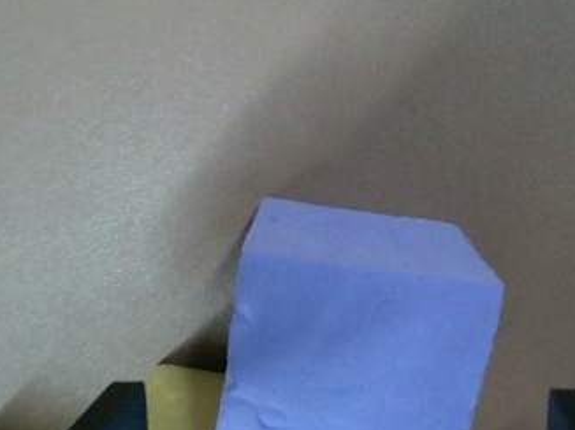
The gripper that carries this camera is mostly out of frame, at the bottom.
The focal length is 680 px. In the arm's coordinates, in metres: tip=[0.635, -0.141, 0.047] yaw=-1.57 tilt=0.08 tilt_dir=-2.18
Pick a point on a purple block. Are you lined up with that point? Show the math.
Purple block: at (349, 357)
Going straight down, the gripper lands at: (347, 424)
Error right in the image ≈ 0.001 m
Error up in the image ≈ 0.020 m
Image right, in the arm's axes = (cos(yaw), sin(yaw)) = (cos(-1.57), sin(-1.57)) = (0.001, -1.000)
Image up, in the arm's axes = (-sin(yaw), cos(yaw)) = (1.000, 0.001)
Move = error right × image right + error up × image up = 0.001 × (0.001, -1.000) + 0.020 × (1.000, 0.001) = (0.020, -0.001) m
New position = tip + move = (0.635, -0.141) + (0.020, -0.001) = (0.655, -0.142) m
Distance to move = √(0.020² + (-0.001)²) = 0.02002 m
Lined up (within 0.02 m)? 0.02002 ≥ 0.02, so no
